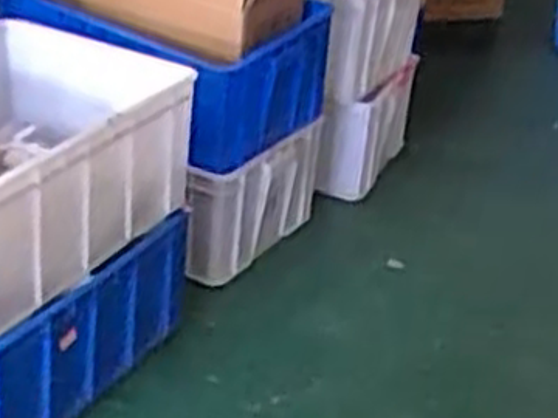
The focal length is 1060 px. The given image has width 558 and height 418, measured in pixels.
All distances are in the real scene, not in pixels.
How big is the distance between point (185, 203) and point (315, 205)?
0.537m

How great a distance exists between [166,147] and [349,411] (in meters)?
0.509

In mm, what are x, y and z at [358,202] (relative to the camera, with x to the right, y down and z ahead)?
(175, -16, 2344)

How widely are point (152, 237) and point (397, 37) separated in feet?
3.456

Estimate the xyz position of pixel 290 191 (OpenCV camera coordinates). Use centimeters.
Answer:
(2.3, -3.7, 219.3)

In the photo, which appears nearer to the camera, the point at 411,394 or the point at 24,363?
the point at 24,363

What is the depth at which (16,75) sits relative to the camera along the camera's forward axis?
1.876m

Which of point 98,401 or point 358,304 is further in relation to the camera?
point 358,304

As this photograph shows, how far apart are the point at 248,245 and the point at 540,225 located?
1.815 ft

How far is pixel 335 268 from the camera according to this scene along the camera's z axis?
2097 millimetres

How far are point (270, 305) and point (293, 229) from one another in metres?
0.328

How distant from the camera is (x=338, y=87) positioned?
2.202 meters

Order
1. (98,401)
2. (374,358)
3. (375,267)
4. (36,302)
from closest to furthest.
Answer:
(36,302) → (98,401) → (374,358) → (375,267)

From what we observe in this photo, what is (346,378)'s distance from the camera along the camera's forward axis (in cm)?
178.1

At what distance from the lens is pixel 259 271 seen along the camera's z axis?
2157 mm

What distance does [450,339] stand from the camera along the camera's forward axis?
1.883 metres

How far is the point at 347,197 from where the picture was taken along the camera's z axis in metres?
2.336

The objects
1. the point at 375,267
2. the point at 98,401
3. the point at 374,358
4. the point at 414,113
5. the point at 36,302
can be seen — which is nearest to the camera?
the point at 36,302

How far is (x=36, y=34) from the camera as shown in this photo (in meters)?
1.829

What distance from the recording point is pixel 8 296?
1.423 meters

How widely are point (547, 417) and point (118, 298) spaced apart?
2.244ft

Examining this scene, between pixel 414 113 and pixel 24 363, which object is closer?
pixel 24 363

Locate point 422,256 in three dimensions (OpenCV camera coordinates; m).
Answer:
(0.276, 0.090, 2.066)
